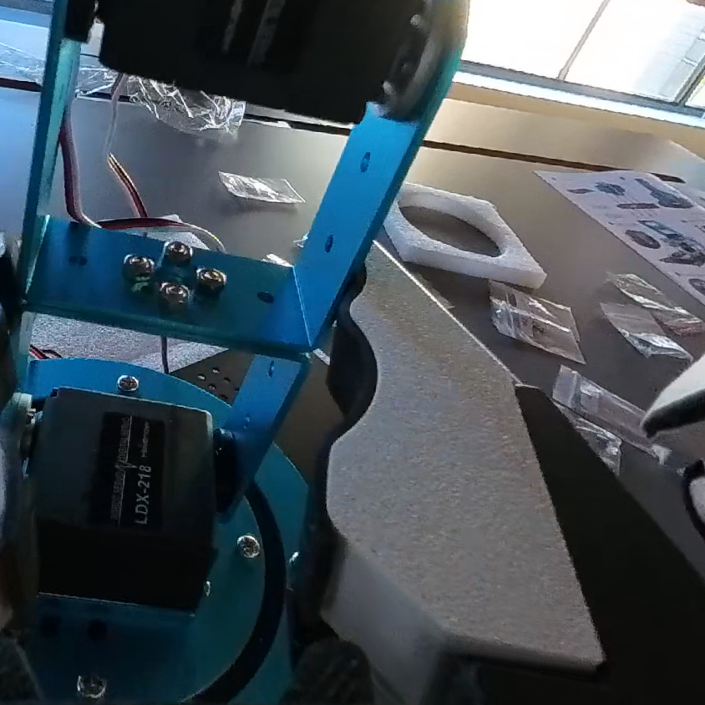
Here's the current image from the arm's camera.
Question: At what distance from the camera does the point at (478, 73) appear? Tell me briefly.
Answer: The point at (478, 73) is at a depth of 4626 millimetres.

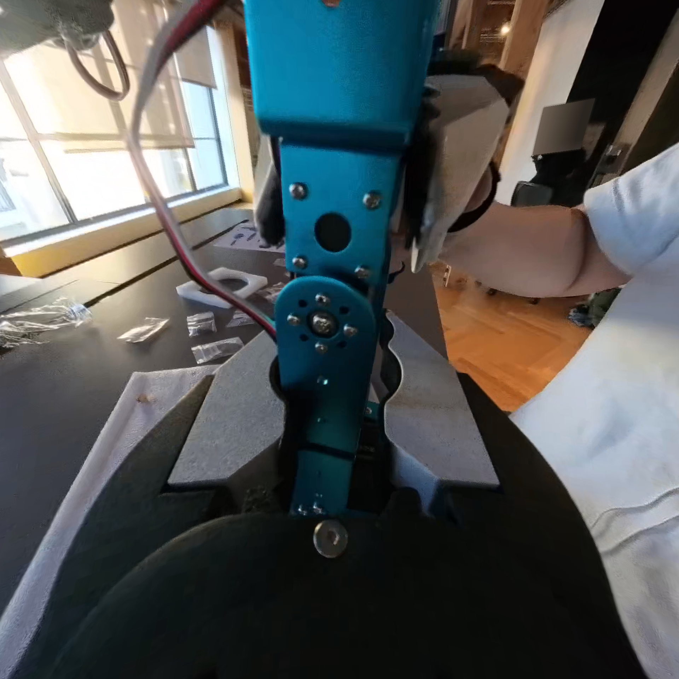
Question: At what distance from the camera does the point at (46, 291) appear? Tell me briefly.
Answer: The point at (46, 291) is at a depth of 517 millimetres.

